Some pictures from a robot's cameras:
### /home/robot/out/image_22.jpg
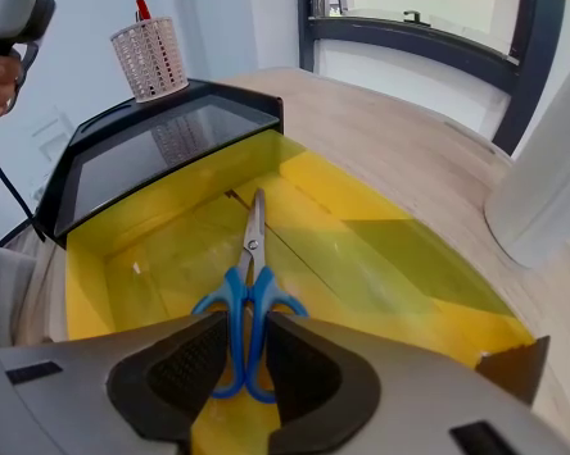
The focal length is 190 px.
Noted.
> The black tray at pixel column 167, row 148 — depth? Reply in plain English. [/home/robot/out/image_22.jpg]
Its depth is about 0.134 metres.
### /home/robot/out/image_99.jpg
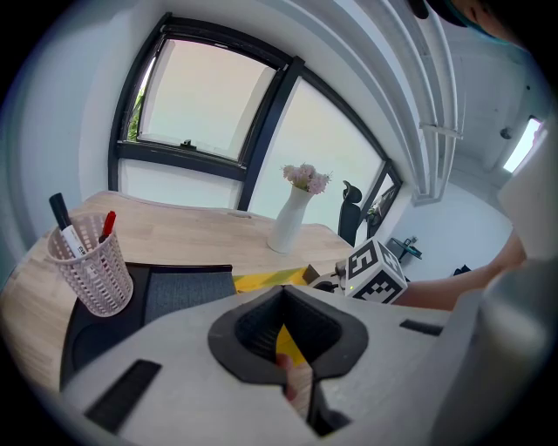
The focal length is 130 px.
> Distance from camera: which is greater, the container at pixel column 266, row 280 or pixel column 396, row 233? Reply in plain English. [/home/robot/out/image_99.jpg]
Pixel column 396, row 233, by depth.
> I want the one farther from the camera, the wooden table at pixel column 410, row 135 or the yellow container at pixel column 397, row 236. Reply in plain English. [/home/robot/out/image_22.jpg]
The wooden table, I'd say.
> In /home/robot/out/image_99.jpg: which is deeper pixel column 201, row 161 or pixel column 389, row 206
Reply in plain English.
Pixel column 389, row 206 is further.
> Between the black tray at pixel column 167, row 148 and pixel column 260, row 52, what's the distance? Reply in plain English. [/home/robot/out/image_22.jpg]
Roughly 0.897 metres in a straight line.
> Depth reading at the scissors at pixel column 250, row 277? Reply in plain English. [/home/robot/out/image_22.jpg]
Roughly 0.129 metres from the viewpoint.
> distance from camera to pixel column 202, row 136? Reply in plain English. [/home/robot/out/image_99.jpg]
0.768 metres.
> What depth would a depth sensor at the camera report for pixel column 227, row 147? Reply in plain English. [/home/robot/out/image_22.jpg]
Approximately 0.135 metres.
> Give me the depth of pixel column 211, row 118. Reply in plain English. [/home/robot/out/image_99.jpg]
0.718 metres, roughly.
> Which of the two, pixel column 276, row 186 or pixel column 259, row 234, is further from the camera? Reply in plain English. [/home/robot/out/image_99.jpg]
It's pixel column 276, row 186.
